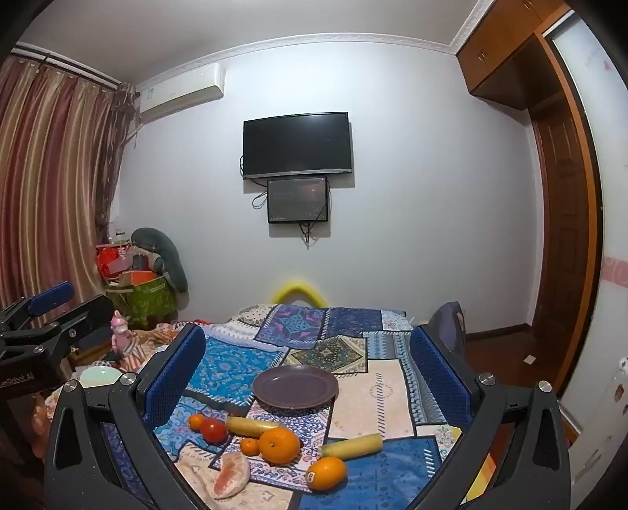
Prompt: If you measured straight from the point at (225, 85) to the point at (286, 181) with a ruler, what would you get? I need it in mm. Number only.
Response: 1032

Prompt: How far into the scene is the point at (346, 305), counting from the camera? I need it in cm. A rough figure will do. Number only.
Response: 163

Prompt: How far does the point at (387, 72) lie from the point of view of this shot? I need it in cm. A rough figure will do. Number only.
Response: 134

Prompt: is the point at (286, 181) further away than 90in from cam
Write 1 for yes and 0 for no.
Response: 0

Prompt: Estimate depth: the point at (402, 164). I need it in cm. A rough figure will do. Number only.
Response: 145

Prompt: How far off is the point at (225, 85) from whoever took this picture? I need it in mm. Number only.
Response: 1489

